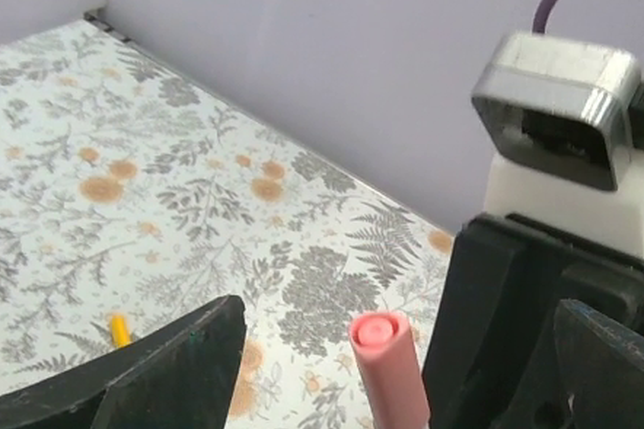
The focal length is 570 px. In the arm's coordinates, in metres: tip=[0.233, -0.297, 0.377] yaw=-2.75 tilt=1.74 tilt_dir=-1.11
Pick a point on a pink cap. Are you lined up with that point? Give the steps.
Pink cap: at (381, 335)
Spot straight below the gripper: below the picture
Offset right in the picture: about -0.013 m
Offset up in the picture: about -0.031 m (as if seen from straight overhead; perspective puts the point's pixel above the landing spot)
Picture right, in the arm's axes = (cos(yaw), sin(yaw)) = (cos(-2.75), sin(-2.75)) = (-0.924, -0.382)
Picture up, in the arm's axes = (-sin(yaw), cos(yaw)) = (0.382, -0.924)
Move = offset right * picture right + offset up * picture up = -0.013 * (-0.924, -0.382) + (-0.031) * (0.382, -0.924) = (0.000, 0.034) m
Goal = tip + move = (0.233, -0.297) + (0.000, 0.034) = (0.233, -0.263) m
Length of the move = sqrt(0.000^2 + 0.034^2) = 0.034 m
Lined up (within 0.02 m)? 0.034 >= 0.02, so no
